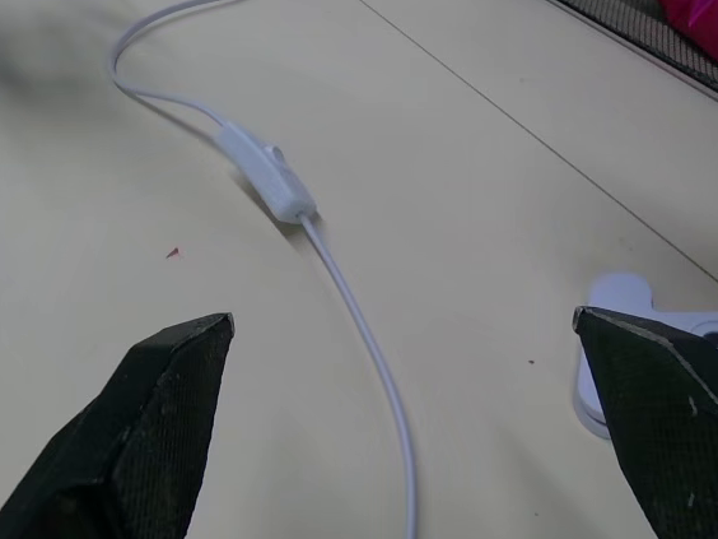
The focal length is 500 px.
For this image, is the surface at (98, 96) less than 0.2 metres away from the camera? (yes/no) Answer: no
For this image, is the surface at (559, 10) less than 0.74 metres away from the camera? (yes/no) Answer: yes
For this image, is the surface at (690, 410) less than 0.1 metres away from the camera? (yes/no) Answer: yes
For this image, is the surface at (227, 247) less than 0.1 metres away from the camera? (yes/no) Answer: no
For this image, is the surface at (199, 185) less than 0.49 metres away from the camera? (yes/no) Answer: yes
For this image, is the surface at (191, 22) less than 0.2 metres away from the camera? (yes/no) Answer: no
